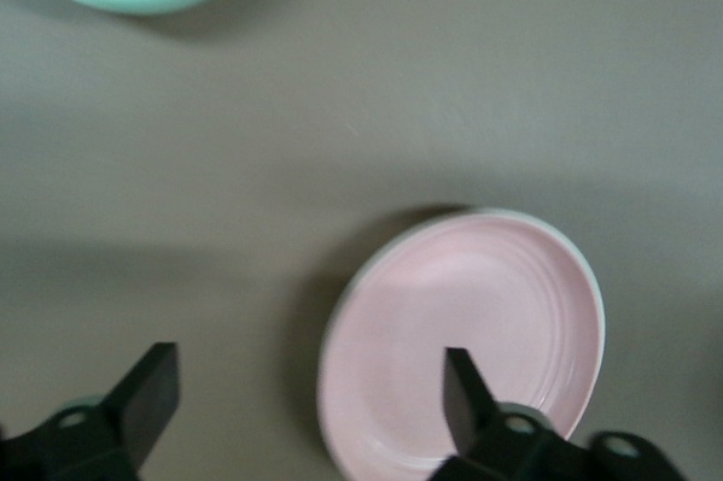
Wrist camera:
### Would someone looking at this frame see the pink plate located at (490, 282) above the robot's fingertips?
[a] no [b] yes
b

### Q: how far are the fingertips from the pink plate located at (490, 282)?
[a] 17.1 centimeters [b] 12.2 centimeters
a

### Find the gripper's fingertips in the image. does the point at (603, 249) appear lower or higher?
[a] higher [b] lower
a

